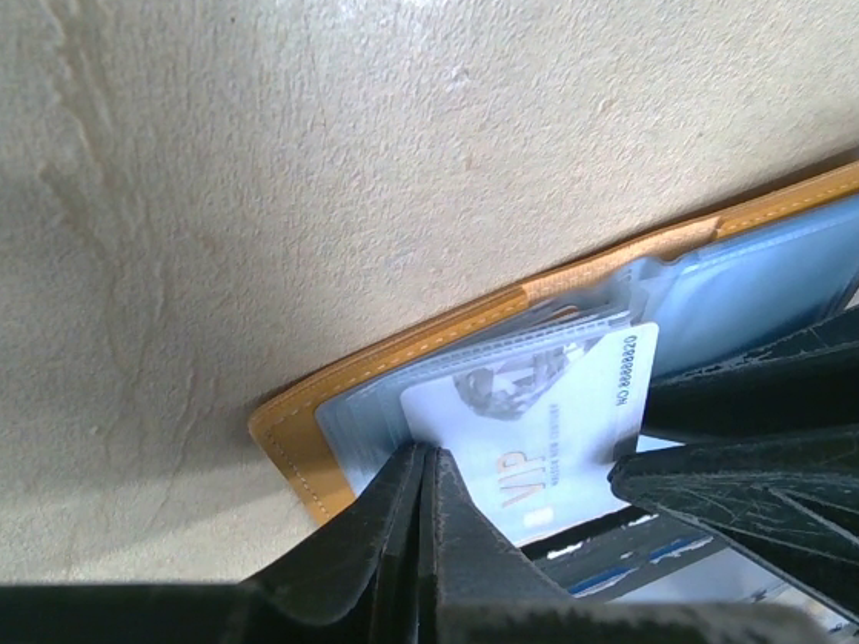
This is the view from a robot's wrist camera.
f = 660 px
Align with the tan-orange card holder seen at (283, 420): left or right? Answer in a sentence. Relative to the end effector, the tan-orange card holder seen at (283, 420) falls on the left.
